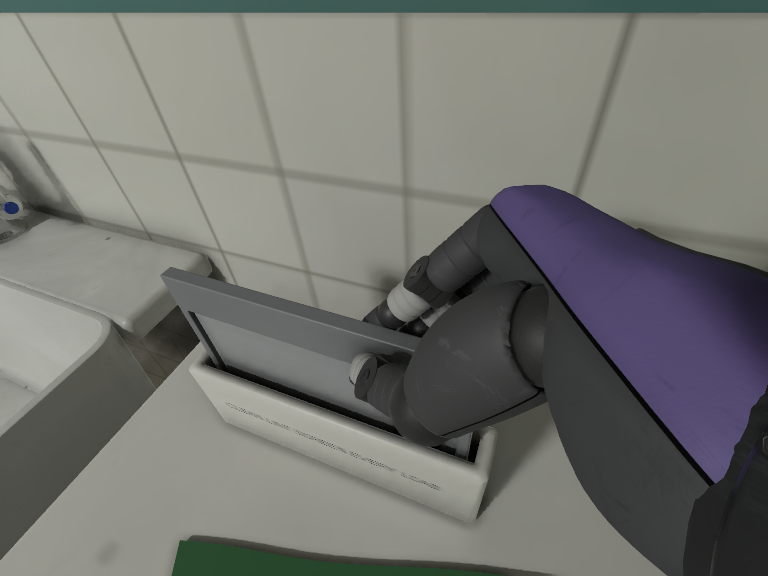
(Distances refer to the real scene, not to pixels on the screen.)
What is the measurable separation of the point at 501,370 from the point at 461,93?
0.19 metres

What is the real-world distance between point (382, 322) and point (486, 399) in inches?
3.37

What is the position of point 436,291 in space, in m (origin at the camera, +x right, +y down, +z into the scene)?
(0.020, 0.001, 0.149)

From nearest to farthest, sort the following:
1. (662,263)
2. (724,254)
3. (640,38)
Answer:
(662,263) → (640,38) → (724,254)

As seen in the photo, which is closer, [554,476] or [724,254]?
[724,254]

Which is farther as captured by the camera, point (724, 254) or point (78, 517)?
point (78, 517)

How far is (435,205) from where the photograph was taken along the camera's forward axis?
0.28 metres

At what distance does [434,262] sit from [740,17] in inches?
6.41

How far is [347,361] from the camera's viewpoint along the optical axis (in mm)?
183

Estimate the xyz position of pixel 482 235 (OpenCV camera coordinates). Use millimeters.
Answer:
(29, -16, 115)

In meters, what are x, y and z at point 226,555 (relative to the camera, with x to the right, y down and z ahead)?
(-0.092, 0.156, 0.227)

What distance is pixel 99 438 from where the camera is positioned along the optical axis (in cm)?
36.8

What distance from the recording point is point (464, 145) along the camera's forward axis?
0.24 meters

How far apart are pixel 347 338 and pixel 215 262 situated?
32.7cm

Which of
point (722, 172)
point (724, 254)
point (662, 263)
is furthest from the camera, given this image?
point (724, 254)

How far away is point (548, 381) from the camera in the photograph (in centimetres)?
7.2

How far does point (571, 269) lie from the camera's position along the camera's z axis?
0.248 feet

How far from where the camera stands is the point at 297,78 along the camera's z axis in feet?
0.83

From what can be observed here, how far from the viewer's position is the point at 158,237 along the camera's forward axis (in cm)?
45.2

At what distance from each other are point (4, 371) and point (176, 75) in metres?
0.76

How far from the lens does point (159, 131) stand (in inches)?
13.16

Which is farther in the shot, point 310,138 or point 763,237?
point 310,138

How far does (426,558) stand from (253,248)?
0.30 meters
